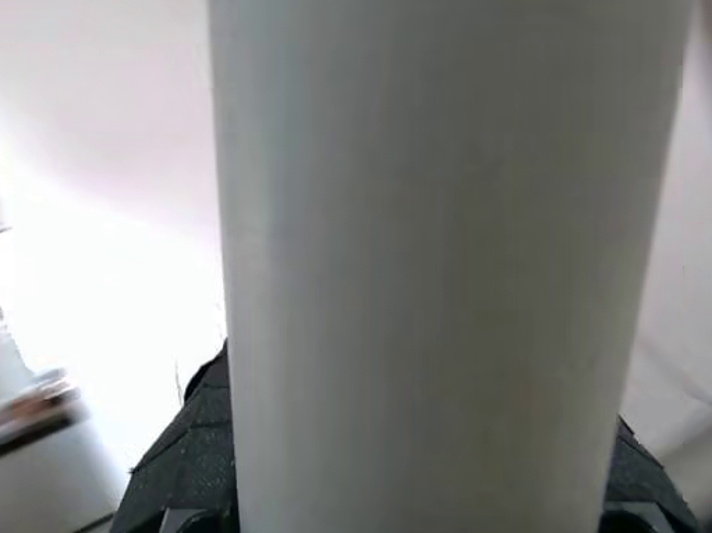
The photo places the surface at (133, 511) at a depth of 5.8 cm.
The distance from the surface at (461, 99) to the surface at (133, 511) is 5.2 cm.
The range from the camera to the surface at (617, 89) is 4.7 cm.
